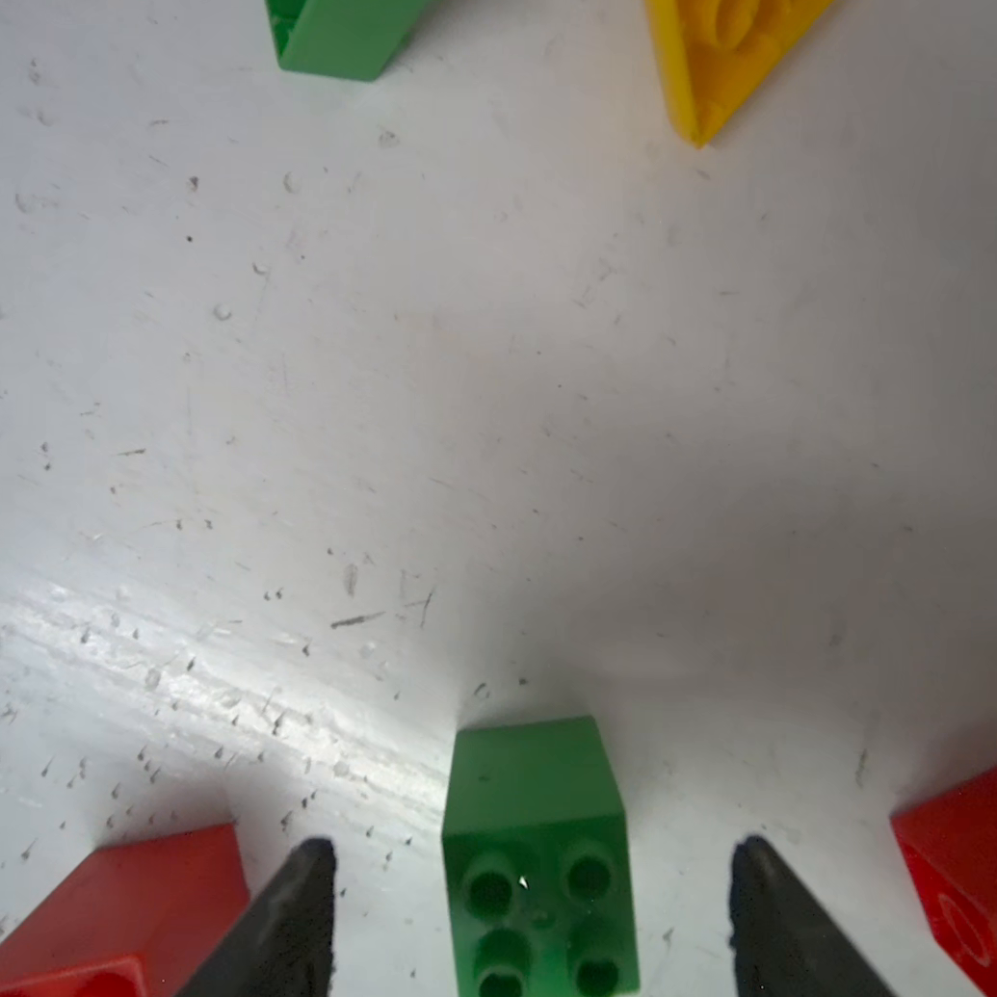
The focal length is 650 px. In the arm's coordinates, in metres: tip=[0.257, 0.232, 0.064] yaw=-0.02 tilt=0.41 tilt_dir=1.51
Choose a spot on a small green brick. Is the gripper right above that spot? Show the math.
Small green brick: at (534, 803)
Spot straight below the gripper: (536, 814)
Offset right in the picture ≈ -0.001 m
Offset up in the picture ≈ 0.000 m
Picture right, in the arm's axes = (cos(yaw), sin(yaw)) = (cos(-0.02), sin(-0.02)) = (1.000, -0.020)
Picture up, in the arm's axes = (-sin(yaw), cos(yaw)) = (0.020, 1.000)
Move = offset right × picture right + offset up × picture up = -0.001 × (1.000, -0.020) + 0.000 × (0.020, 1.000) = (-0.001, 0.000) m
Target = tip + move = (0.257, 0.232) + (-0.001, 0.000) = (0.256, 0.232) m
Length of the move = √((-0.001)² + 0.000²) = 0.001 m
Lined up (within 0.02 m)? 0.001 < 0.02, so yes
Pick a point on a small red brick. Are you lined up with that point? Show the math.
Small red brick: at (114, 931)
Spot straight below the gripper: (536, 814)
Offset right in the picture ≈ -0.076 m
Offset up in the picture ≈ -0.022 m
Picture right, in the arm's axes = (cos(yaw), sin(yaw)) = (cos(-0.02), sin(-0.02)) = (1.000, -0.020)
Picture up, in the arm's axes = (-sin(yaw), cos(yaw)) = (0.020, 1.000)
Move = offset right × picture right + offset up × picture up = -0.076 × (1.000, -0.020) + (-0.022) × (0.020, 1.000) = (-0.076, -0.020) m
Target = tip + move = (0.257, 0.232) + (-0.076, -0.020) = (0.181, 0.212) m
Length of the move = √((-0.076)² + (-0.020)²) = 0.079 m
Lined up (within 0.02 m)? 0.079 ≥ 0.02, so no
